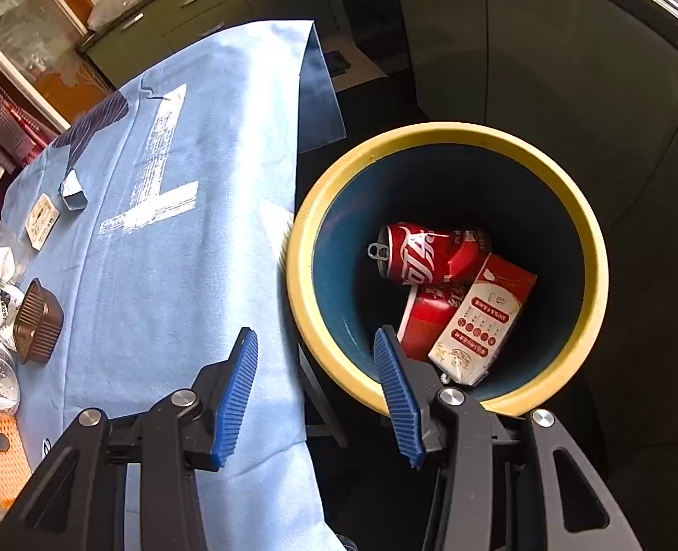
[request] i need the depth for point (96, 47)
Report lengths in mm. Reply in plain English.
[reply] Roughly 983 mm.
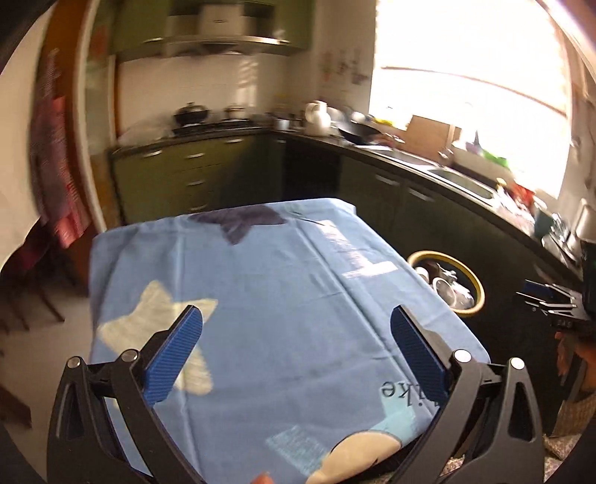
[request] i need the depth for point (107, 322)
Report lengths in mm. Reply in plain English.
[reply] Roughly 258 mm.
